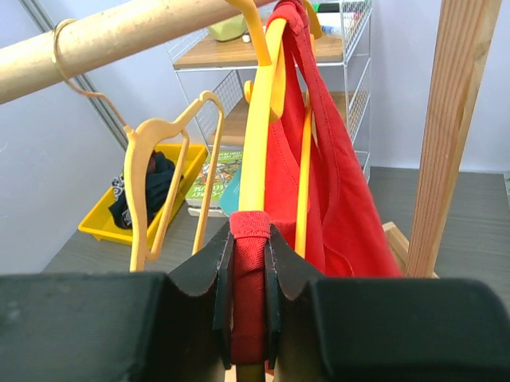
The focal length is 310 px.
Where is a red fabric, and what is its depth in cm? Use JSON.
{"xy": [249, 226], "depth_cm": 11.6}
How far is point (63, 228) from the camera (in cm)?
92.7
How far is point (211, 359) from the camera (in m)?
0.070
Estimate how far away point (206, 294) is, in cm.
6.1
